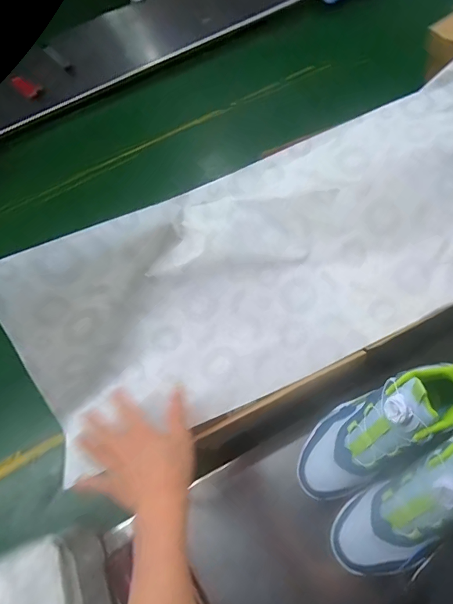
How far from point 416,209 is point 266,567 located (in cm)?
48.2

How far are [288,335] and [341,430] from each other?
0.428 feet

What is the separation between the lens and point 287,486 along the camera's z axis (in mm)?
506

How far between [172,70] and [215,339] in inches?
25.89

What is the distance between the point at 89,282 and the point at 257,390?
8.90 inches

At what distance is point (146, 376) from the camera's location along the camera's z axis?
1.674 ft

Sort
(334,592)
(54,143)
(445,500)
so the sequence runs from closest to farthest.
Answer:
(445,500)
(334,592)
(54,143)

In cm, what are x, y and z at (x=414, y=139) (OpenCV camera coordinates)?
(25.8, -22.0, 47.2)

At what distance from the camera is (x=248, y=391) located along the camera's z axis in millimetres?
466

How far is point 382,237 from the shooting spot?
469 mm

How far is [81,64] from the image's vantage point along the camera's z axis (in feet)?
3.224

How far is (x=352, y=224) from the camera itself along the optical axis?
482 mm

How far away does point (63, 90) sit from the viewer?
98.4 cm

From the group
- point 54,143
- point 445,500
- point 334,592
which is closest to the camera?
point 445,500

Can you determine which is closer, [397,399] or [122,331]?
[397,399]

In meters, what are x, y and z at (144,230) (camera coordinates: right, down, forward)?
(-0.088, -0.088, 0.516)

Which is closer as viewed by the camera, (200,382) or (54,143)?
(200,382)

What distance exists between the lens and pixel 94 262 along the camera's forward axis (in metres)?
0.483

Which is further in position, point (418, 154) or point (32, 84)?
point (32, 84)

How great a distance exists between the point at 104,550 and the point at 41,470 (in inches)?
6.54

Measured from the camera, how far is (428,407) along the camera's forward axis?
350 millimetres

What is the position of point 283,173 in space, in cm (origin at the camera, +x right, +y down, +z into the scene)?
(8.7, -17.4, 51.9)

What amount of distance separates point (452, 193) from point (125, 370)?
476 mm
